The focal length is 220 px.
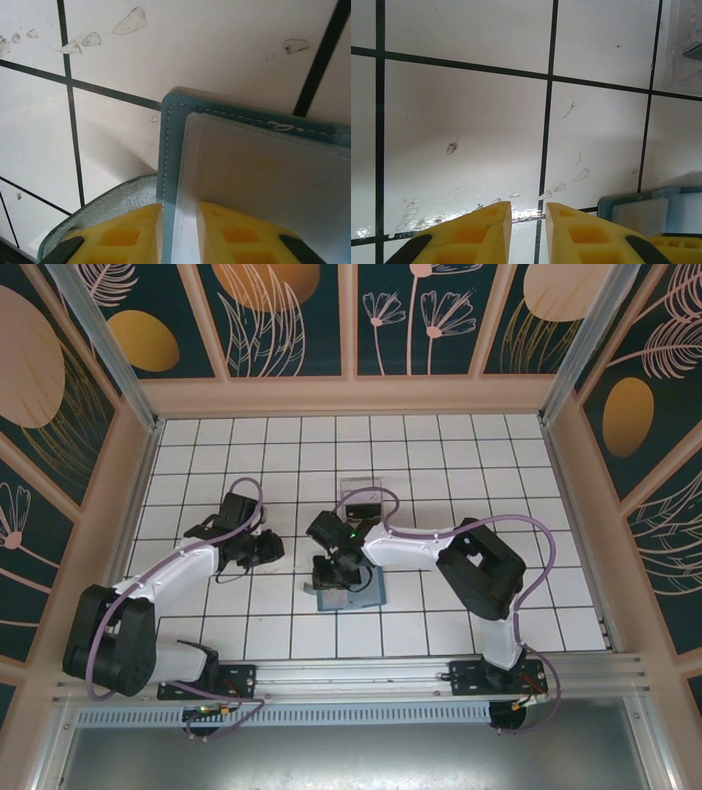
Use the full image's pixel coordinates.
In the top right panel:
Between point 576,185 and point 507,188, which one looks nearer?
point 507,188

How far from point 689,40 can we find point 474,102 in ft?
0.621

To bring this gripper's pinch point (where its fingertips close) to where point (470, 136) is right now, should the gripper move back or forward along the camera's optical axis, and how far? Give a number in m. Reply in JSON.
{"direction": "forward", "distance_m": 0.039}

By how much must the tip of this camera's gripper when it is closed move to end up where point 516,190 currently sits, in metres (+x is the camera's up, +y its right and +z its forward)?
(-0.005, -0.008, 0.055)

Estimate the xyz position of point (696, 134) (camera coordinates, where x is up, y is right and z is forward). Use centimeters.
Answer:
(-0.1, 17.5, 22.0)

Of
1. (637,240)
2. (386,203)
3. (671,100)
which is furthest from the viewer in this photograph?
(671,100)

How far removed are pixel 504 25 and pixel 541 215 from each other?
132 millimetres

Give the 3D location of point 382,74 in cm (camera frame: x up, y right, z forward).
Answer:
(3.0, -7.5, 11.2)

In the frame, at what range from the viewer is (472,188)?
0.450 feet

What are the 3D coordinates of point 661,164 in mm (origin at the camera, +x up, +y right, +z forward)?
(-30, 129, 204)

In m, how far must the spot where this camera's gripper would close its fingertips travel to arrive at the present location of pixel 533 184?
0.060

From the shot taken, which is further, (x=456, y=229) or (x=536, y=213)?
(x=536, y=213)

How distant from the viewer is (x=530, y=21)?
5.50 inches

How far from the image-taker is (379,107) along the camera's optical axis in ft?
0.372

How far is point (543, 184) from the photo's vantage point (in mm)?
157

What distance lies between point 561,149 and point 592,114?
0.037 m

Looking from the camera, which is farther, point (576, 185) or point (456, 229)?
point (576, 185)

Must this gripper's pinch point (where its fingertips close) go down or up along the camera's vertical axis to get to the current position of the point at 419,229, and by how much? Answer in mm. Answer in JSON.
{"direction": "down", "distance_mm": 23}

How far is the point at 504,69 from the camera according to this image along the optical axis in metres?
0.136

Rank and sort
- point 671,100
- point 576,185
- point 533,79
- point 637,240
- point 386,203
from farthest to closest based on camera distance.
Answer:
point 671,100, point 576,185, point 533,79, point 386,203, point 637,240

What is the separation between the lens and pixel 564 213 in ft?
0.257

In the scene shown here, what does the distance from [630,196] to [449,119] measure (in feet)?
0.540

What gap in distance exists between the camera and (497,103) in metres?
0.137

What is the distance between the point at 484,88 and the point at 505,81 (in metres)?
0.015

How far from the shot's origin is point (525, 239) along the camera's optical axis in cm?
15.6

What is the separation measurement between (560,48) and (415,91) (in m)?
0.098

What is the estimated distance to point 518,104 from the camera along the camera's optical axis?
5.62 inches
